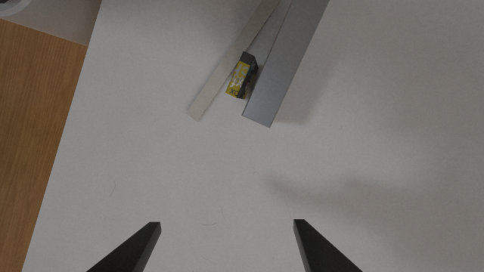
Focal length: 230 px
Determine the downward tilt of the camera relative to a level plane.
80°
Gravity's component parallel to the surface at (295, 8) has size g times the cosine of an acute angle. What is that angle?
89°
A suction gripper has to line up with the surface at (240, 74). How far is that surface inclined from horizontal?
1°
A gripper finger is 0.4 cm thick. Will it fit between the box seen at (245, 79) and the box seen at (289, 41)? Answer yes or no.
yes
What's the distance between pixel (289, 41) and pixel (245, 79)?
3.6 cm
